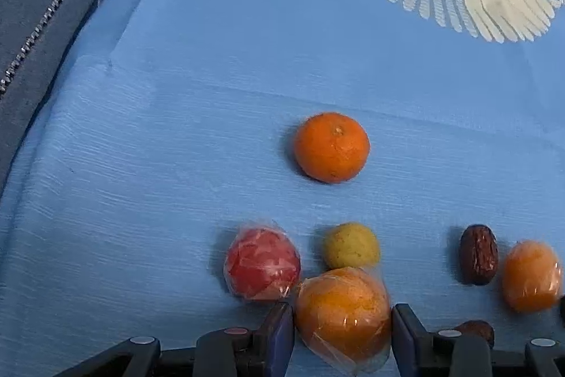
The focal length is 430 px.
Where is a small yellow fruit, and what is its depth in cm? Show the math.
Position in the image: (351, 244)
Edge pixels: (320, 246), (380, 246)
Span in pixels = 380 − 320 = 60 px
True span ≈ 2.7 cm
Distance = focal length × true span ÷ span in pixels = 430 × 2.7 ÷ 60 = 19.4 cm
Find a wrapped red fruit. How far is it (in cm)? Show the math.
Position in the image: (262, 263)
Edge pixels: (224, 263), (300, 263)
Span in pixels = 300 − 224 = 76 px
True span ≈ 3.2 cm
Distance = focal length × true span ÷ span in pixels = 430 × 3.2 ÷ 76 = 18.1 cm
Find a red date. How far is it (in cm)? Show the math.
Position in the image: (479, 254)
Edge pixels: (478, 224), (478, 285)
Span in pixels = 285 − 224 = 61 px
True span ≈ 3.3 cm
Distance = focal length × true span ÷ span in pixels = 430 × 3.3 ÷ 61 = 23.3 cm
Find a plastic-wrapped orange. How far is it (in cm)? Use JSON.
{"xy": [343, 312], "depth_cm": 13.8}
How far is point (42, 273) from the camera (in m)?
0.152
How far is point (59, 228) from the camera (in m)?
0.163
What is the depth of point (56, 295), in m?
0.152
